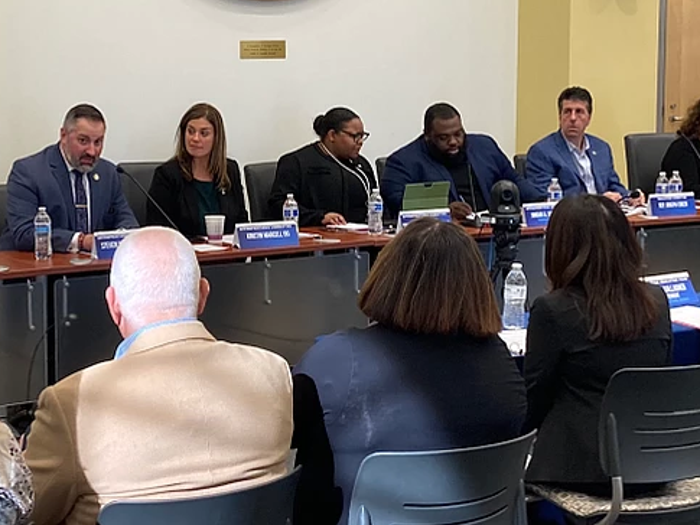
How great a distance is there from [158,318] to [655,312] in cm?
132

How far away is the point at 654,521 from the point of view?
9.74ft

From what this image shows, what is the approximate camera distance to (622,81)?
7.72m

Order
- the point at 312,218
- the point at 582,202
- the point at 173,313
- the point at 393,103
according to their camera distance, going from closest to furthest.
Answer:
the point at 173,313 < the point at 582,202 < the point at 312,218 < the point at 393,103

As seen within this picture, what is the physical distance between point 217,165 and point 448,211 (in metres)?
1.05

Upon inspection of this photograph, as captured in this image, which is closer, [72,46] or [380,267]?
[380,267]

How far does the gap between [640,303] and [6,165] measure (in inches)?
151

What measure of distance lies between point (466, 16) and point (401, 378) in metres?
5.29

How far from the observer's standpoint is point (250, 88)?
671 centimetres

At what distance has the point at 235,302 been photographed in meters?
5.02

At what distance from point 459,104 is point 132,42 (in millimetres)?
2086

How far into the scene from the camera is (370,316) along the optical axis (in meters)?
2.59

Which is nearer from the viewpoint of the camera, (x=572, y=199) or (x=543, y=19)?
(x=572, y=199)

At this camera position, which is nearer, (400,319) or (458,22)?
(400,319)

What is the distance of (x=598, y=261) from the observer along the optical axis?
300 cm

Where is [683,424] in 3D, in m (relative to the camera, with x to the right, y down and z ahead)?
(0.77, 0.37, 2.96)

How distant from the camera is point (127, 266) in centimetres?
232

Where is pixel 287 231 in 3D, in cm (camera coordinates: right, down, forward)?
(-25, -13, 514)

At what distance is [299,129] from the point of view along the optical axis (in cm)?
690

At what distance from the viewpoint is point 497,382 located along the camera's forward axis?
8.33ft

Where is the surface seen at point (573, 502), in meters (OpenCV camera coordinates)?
(0.52, 0.56, 3.01)

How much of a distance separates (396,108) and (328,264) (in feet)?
7.27

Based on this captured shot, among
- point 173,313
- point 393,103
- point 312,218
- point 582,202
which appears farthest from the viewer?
point 393,103
